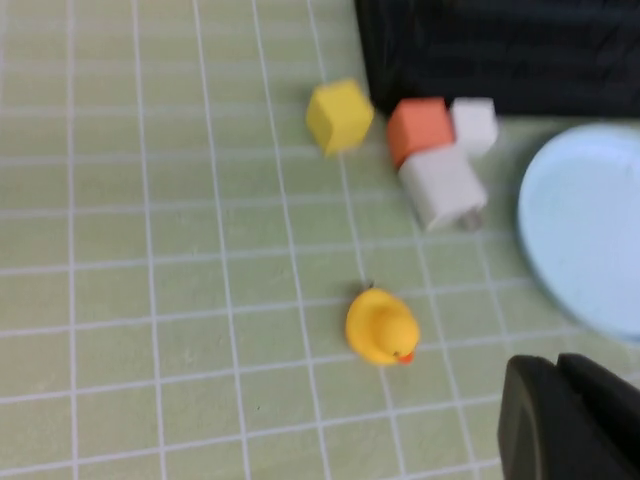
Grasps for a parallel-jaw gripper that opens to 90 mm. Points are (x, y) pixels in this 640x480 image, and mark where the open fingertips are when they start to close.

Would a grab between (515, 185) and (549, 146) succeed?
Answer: No

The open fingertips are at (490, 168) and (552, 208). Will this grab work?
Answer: Yes

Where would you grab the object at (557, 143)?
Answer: [[518, 152], [549, 174]]

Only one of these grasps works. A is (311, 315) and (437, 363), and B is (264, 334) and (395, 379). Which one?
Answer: A

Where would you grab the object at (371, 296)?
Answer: [[339, 292], [421, 372]]

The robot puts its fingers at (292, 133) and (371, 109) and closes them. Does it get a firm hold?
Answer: Yes

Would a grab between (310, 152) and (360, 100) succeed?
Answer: Yes

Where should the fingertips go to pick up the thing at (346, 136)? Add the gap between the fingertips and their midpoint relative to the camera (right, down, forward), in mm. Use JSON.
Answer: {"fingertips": [[328, 170], [338, 82]], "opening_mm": 83, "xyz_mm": [13, -95, 463]}

